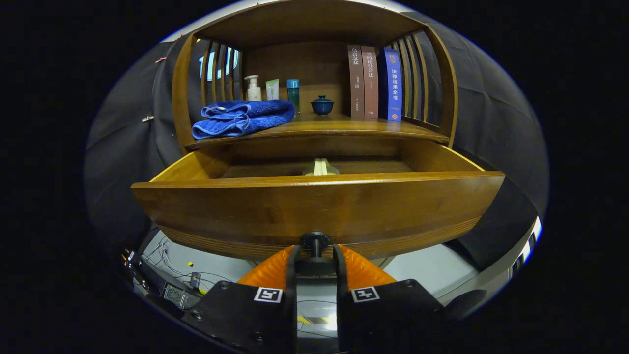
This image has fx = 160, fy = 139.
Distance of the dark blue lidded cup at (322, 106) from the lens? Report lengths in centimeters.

40.3 centimeters.

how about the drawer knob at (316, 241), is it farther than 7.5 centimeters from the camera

Yes.

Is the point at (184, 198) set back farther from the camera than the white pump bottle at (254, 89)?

No.

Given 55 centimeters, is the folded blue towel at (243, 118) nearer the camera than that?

Yes.

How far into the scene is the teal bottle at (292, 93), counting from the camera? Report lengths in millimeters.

403 millimeters.

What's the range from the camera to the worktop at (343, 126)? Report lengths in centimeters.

26.2 centimeters.

